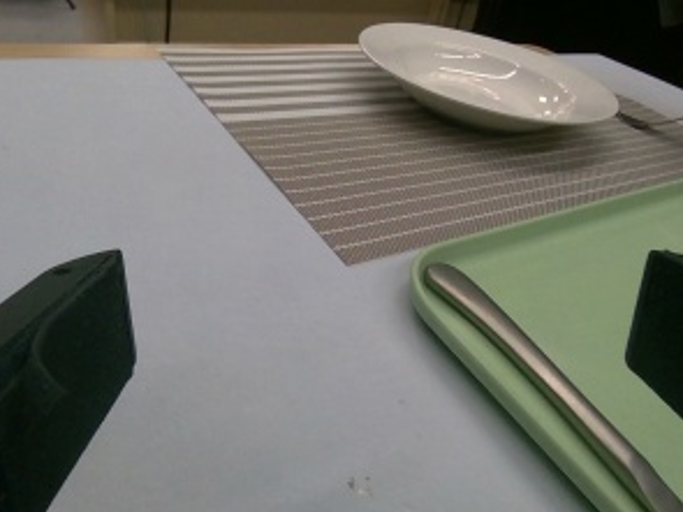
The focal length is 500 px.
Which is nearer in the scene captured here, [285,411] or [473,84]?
[285,411]

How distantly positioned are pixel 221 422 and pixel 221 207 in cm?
12.3

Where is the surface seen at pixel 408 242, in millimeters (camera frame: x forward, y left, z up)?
(260, -34, 7)

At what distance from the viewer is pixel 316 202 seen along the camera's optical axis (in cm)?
27.3

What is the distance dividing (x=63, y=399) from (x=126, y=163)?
0.739ft

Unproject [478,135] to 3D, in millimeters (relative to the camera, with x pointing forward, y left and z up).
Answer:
(389, -104, 92)

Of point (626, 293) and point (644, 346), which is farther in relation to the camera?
point (626, 293)

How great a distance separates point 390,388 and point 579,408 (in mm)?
67

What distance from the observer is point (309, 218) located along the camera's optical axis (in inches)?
10.22

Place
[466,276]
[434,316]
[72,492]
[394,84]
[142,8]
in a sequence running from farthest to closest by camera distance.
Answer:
[142,8] > [394,84] > [466,276] > [434,316] > [72,492]

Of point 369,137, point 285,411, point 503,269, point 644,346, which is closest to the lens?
point 644,346

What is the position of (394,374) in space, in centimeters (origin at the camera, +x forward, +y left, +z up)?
(18.9, -2.0, -4.4)

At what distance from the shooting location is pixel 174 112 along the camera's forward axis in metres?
0.33

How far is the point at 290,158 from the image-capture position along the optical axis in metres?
0.31

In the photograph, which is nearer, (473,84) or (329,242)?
(329,242)

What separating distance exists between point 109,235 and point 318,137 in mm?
160

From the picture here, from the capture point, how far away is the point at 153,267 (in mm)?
210

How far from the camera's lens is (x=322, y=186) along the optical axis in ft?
0.94

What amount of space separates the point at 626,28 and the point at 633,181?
110.5 cm

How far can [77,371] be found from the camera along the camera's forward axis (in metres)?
0.07

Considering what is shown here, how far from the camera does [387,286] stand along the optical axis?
0.749 ft

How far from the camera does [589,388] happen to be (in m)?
0.20

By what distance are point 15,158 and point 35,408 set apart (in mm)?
241
